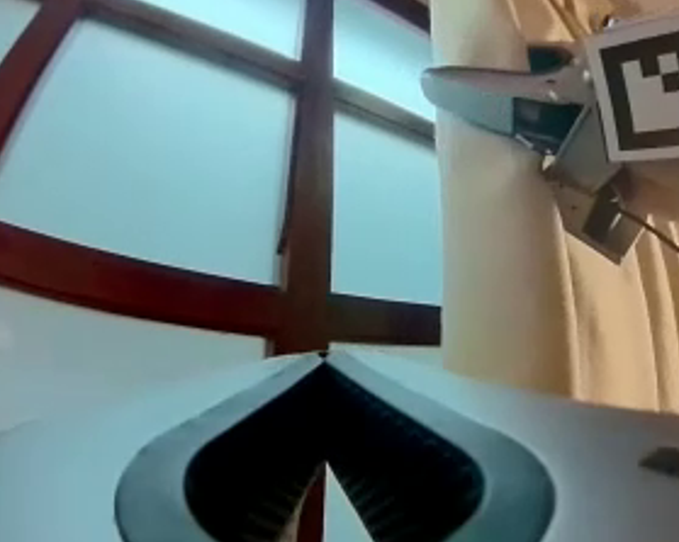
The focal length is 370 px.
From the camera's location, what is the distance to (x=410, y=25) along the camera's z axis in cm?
52.7

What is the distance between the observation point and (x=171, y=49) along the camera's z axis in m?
0.286

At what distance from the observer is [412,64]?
500mm

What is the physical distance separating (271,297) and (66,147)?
201 mm

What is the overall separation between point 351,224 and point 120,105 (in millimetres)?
242

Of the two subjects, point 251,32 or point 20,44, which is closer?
point 20,44

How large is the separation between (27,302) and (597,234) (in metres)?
0.380

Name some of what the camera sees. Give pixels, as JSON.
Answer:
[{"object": "window", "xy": [135, 161]}]

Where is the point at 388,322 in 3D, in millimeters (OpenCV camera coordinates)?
(47, 50, 366)

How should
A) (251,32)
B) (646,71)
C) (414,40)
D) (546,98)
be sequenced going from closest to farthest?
(646,71) → (546,98) → (251,32) → (414,40)

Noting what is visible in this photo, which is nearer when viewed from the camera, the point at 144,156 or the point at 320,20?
the point at 144,156

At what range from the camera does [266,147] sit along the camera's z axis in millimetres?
327

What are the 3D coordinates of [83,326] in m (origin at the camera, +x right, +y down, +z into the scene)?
(-0.169, 0.046, 0.222)

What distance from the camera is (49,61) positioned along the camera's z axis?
22.0cm

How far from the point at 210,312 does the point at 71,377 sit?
106mm

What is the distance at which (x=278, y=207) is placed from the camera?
1.062 feet

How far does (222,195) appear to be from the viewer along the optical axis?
0.295 meters

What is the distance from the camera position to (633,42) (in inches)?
4.93
